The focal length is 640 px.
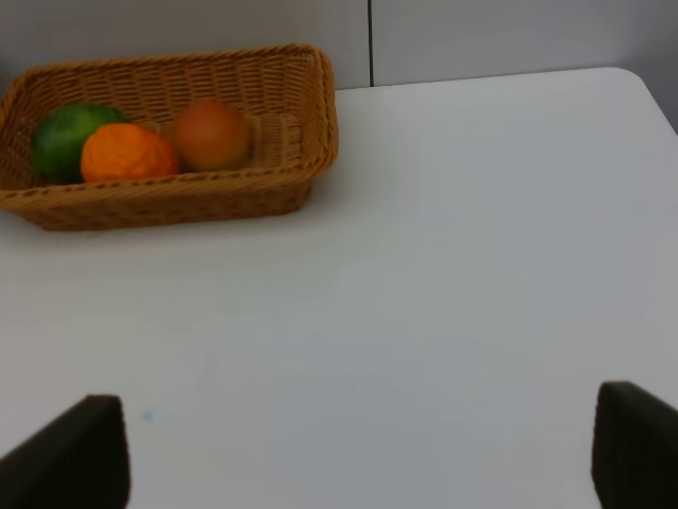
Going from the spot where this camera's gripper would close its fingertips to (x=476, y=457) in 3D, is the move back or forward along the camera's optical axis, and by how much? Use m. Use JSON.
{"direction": "forward", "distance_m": 0.270}

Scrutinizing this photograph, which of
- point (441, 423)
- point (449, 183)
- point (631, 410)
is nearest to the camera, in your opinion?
point (631, 410)

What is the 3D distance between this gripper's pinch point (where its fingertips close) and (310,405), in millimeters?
309

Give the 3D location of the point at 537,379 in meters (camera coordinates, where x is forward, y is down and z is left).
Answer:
(0.424, 0.080, -0.128)

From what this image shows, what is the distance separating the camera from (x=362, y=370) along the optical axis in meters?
0.436

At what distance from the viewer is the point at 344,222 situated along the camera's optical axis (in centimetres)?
53.2

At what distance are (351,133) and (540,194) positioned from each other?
0.184 meters

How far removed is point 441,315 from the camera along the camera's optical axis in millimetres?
462

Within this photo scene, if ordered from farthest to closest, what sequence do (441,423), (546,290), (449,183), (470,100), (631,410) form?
(470,100)
(449,183)
(546,290)
(441,423)
(631,410)

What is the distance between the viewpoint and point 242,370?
442mm

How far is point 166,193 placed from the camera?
1.576ft

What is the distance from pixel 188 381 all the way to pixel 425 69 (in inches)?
15.26

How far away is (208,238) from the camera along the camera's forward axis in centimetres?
52.9

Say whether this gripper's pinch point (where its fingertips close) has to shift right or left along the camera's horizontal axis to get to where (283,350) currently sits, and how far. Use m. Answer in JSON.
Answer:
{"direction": "left", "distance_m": 0.043}

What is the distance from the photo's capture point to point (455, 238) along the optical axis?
0.512 metres

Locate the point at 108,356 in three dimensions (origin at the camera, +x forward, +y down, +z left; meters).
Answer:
(0.456, 0.071, 0.164)

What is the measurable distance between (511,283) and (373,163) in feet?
0.569

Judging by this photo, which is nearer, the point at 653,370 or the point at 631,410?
the point at 631,410

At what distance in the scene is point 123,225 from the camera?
53.5 centimetres

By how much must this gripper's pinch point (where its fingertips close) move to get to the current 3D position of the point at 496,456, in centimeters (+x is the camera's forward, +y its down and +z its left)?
(27.0, 9.0, -9.0)

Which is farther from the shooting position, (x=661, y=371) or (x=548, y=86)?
(x=548, y=86)

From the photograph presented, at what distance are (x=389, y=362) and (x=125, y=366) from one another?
0.183 meters

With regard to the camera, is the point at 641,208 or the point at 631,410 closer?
the point at 631,410

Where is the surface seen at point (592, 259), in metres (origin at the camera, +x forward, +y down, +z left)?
(0.489, 0.003, -0.189)

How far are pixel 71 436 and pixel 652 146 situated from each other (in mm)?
578

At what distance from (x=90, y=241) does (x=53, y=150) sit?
78mm

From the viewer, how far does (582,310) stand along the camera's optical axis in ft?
1.503
